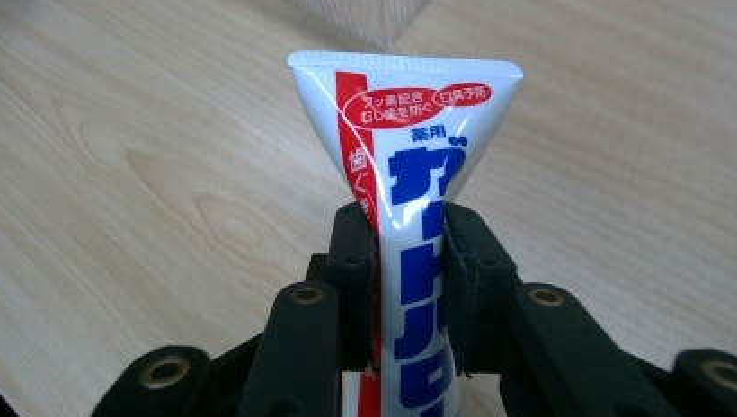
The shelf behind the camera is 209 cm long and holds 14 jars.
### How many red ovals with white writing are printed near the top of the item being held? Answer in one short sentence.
There are two red ovals.

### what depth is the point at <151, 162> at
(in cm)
22.2cm

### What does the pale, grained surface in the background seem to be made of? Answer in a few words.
Light-coloured wood

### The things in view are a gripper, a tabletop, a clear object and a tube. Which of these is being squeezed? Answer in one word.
Tube

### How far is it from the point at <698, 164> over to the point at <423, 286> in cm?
16.8cm

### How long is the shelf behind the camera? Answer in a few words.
209 cm

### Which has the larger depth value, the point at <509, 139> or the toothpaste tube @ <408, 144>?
the point at <509, 139>

